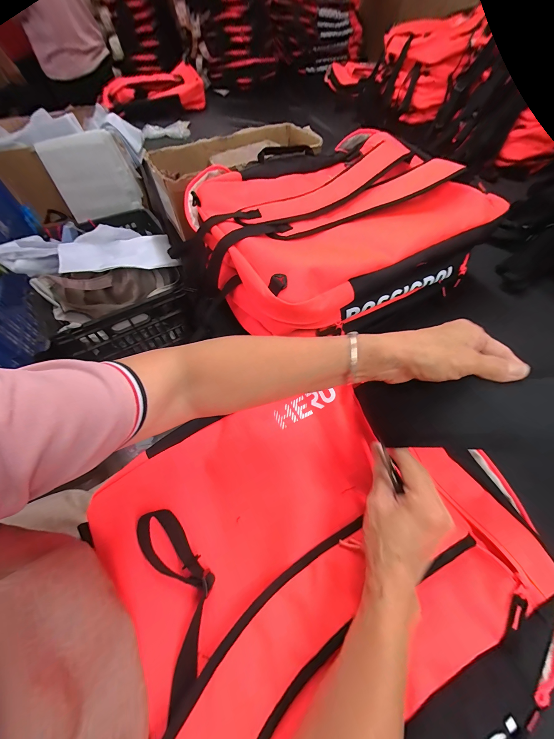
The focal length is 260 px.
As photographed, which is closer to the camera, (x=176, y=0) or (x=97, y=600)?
(x=97, y=600)

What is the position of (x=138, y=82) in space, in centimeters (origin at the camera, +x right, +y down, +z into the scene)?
(-63.3, -131.7, 118.4)

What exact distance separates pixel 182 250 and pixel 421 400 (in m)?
0.62

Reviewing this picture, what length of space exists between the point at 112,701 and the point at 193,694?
84 mm

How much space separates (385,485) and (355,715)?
0.545ft

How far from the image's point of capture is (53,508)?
0.38 meters

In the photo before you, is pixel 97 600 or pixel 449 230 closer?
pixel 97 600

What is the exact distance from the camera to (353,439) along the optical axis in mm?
358

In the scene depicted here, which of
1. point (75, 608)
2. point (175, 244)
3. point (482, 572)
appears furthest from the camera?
point (175, 244)

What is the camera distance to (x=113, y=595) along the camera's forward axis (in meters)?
0.24

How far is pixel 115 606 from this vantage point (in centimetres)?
23.4

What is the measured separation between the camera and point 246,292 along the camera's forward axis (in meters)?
0.46

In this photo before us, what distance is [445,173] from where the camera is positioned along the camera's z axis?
462 millimetres

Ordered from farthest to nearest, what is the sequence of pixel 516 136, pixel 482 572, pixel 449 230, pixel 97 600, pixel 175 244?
pixel 516 136 → pixel 175 244 → pixel 449 230 → pixel 482 572 → pixel 97 600

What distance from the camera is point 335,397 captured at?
0.36 metres

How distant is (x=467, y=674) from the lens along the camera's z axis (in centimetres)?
24.5

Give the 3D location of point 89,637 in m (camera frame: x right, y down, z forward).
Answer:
(-0.147, 0.210, 0.202)

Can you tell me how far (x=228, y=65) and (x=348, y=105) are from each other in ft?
2.22

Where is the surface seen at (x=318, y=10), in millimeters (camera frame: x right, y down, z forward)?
(231, -1978, 1423)

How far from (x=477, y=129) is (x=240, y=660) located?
1.37 metres

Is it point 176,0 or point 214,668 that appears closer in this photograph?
point 214,668

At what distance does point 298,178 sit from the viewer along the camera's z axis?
558 millimetres

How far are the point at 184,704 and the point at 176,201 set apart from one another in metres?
0.81
